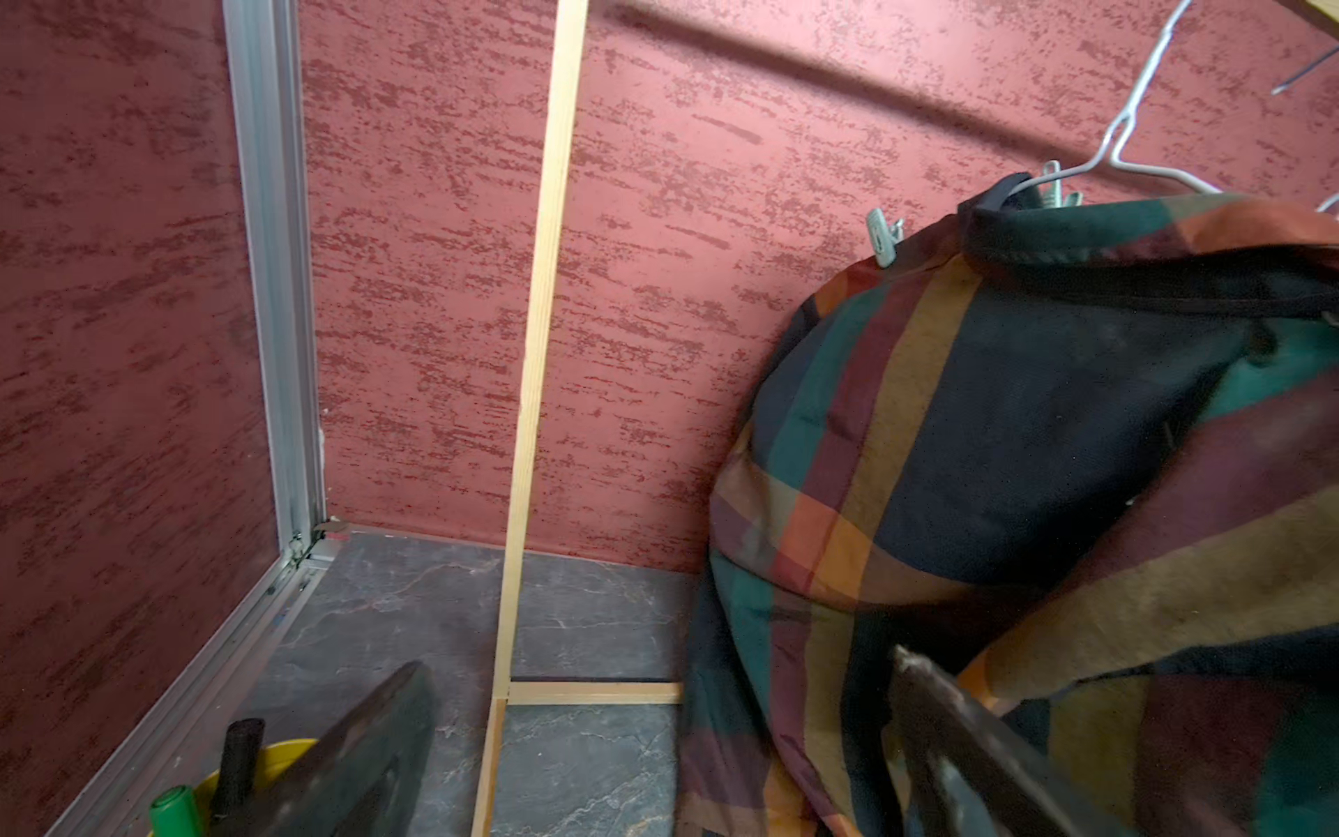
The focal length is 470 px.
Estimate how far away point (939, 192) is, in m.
0.446
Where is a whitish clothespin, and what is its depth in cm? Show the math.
Location: (886, 236)
Endpoints: (881, 209), (894, 259)
Span in the image = √((894 − 881)² + (259 − 209)²) = 52 px
True span ≈ 4.3 cm
Distance = focal length × true span / span in the image = 470 × 4.3 / 52 = 38.9 cm
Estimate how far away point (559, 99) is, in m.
0.216
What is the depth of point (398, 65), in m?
0.374
